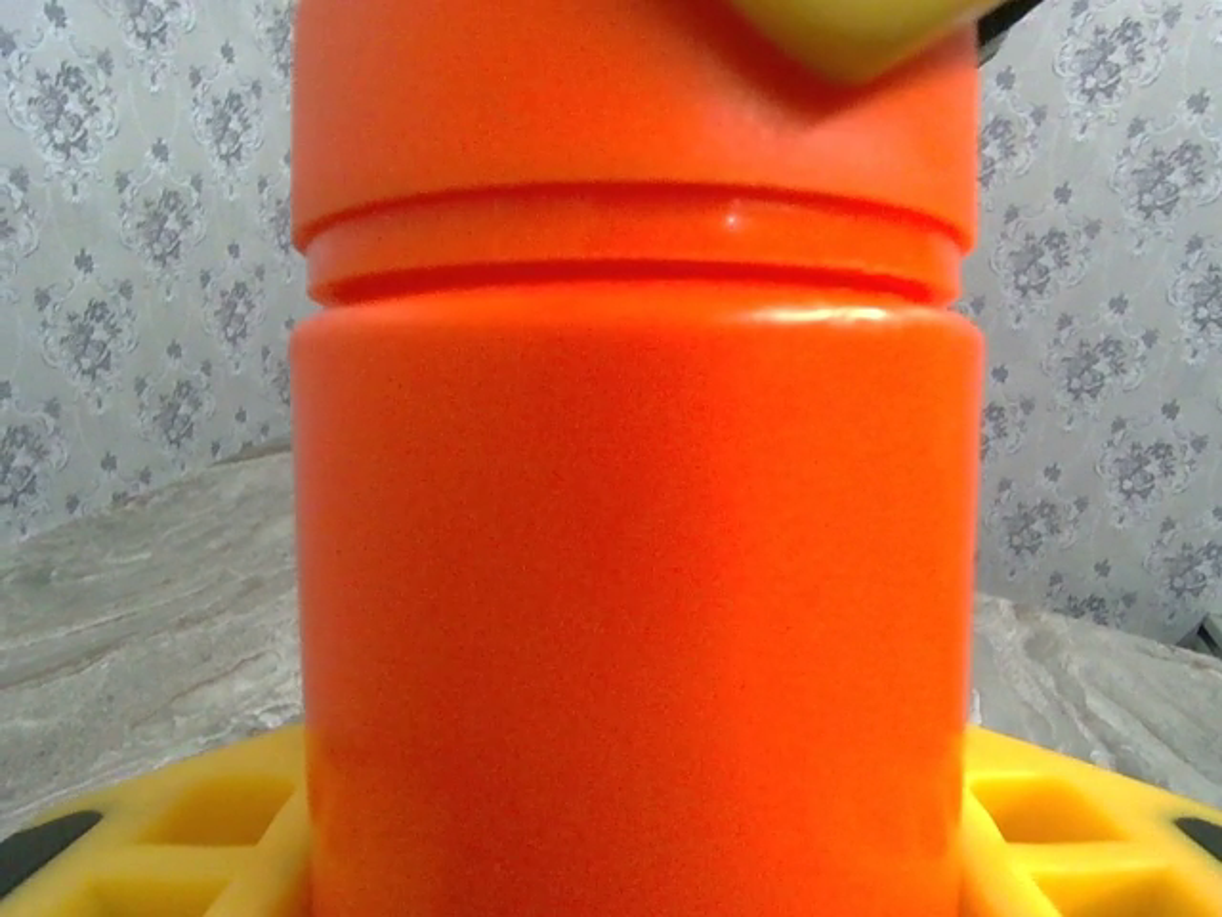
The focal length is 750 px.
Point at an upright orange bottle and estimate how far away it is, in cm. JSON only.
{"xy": [631, 574], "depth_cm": 4.4}
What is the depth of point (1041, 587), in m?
0.593
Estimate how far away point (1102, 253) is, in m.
0.514
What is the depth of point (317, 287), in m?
0.053
